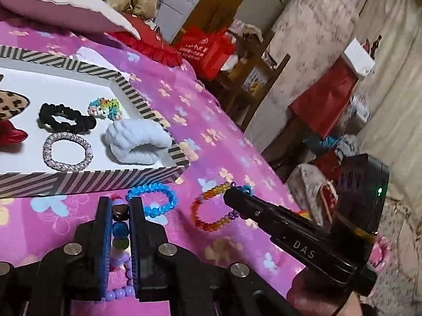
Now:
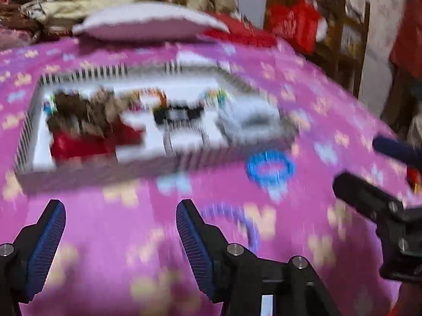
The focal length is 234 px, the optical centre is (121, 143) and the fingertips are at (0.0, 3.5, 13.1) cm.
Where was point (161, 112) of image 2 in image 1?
[47, 115]
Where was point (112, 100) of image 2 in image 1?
out of view
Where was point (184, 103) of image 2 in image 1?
[73, 109]
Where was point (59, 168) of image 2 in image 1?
out of view
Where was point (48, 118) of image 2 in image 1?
out of view
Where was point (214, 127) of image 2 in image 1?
[100, 143]
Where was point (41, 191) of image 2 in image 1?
out of view
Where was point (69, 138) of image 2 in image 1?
out of view
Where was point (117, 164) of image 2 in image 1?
out of view
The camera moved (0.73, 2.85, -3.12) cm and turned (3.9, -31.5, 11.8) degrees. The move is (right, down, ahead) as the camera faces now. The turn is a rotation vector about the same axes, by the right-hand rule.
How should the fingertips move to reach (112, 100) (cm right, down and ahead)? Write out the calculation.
Same point in image 1: out of view, so can't triangulate
Estimated depth ≈ 24.6 cm
Right of the camera = (x - centre x) × depth / focal length = (112 - 121) × 24.6 / 234 = -0.9 cm
Down from the camera = (y - centre y) × depth / focal length = (100 - 143) × 24.6 / 234 = -4.5 cm
From the fingertips = (right, down, depth) - fingertips = (-0.9, -4.5, 24.6) - (0.0, 3.5, 13.1) = (-0.9, -8.0, 11.5) cm
Would closing now pinch that exact spot? no
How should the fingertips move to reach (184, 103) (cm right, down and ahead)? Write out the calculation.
Same point in image 1: (73, 109)
Lens distortion: small
Corrected for the turn = (73, 109) rotated by (-3.9, 31.5, -11.8) degrees = (200, 122)
Parallax in y = 122 - 103 = 19 px
Pixels from centre = 122 - 143 = -21 px
Depth = (focal length × move down - pixels from centre × move ahead) / parallax = (234 × 2.85 - (-21) × (-3.12)) / 19 = (666.9 - 65.52) / 19 = 601.38 / 19 = 31.7 cm
Right of the camera ≈ 8.7 cm
Down from the camera ≈ -5.6 cm
From the fingertips = (right, down, depth) - fingertips = (8.7, -5.6, 31.7) - (0.0, 3.5, 13.1) = (8.7, -9.1, 18.6) cm
Would closing now pinch that exact spot? no
